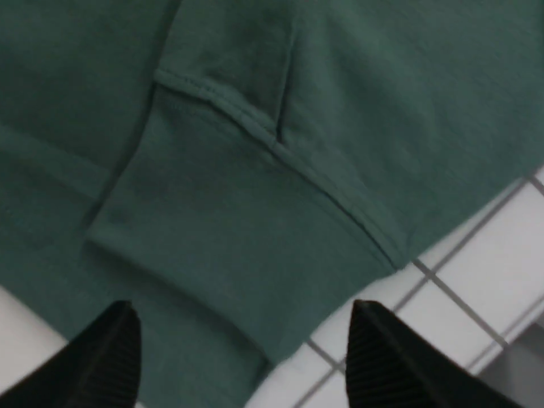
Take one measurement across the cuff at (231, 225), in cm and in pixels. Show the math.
True span ≈ 9.4 cm
Endpoints: (131, 159), (345, 301)
Span in the image = sqrt((345 - 131)^2 + (301 - 159)^2) = 257 px
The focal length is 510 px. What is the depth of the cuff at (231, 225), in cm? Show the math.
Distance = focal length * true span / span in the image = 510 * 9.4 / 257 = 18.7 cm
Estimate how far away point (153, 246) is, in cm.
18.2
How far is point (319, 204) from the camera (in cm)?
18.2
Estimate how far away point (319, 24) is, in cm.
16.8
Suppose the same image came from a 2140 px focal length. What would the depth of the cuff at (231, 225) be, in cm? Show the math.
Distance = focal length * true span / span in the image = 2140 * 9.4 / 257 = 78.3 cm
